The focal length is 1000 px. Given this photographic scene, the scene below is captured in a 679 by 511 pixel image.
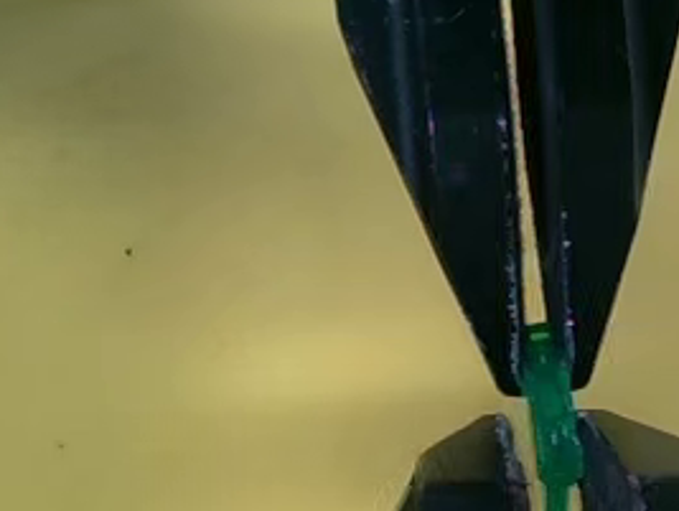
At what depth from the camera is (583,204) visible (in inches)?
3.74

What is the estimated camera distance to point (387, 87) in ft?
0.308

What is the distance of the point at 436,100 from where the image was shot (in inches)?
3.68

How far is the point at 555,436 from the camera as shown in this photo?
91 mm

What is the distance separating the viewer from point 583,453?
0.089 metres

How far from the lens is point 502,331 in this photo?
0.305ft

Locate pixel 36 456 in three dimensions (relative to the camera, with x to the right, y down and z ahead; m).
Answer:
(-0.056, 0.038, 0.188)

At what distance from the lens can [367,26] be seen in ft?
0.312

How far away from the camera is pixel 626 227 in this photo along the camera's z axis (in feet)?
0.312

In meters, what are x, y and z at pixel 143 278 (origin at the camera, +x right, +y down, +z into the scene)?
(-0.039, 0.005, 0.205)

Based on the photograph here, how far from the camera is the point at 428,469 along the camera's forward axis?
3.30 inches
